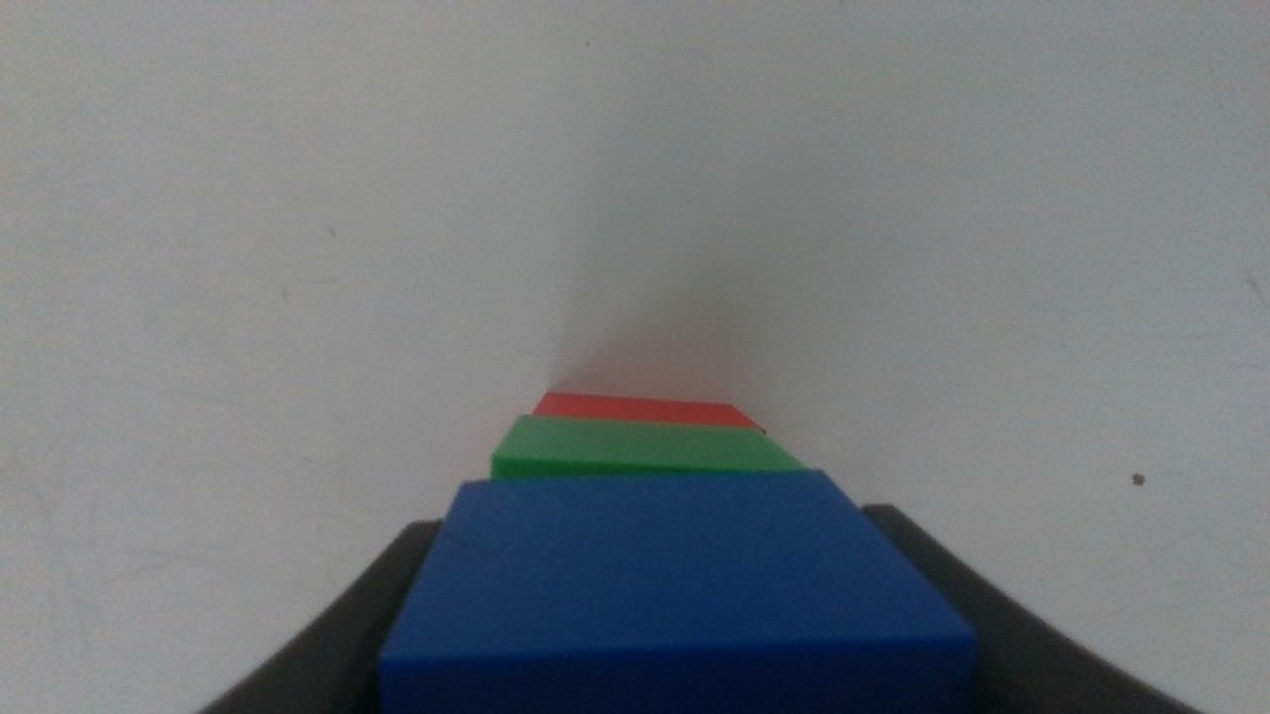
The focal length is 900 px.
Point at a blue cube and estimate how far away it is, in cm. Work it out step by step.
Location: (695, 594)
Opposite edges: (411, 593), (935, 593)
Apparent span = 935 - 411 = 524 px
True span ≈ 5.5 cm
Depth = focal length * true span / apparent span = 900 * 5.5 / 524 = 9.4 cm
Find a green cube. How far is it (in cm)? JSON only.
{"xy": [552, 447], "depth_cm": 17.2}
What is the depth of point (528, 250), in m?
0.243
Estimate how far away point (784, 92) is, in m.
0.249
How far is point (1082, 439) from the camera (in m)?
0.256
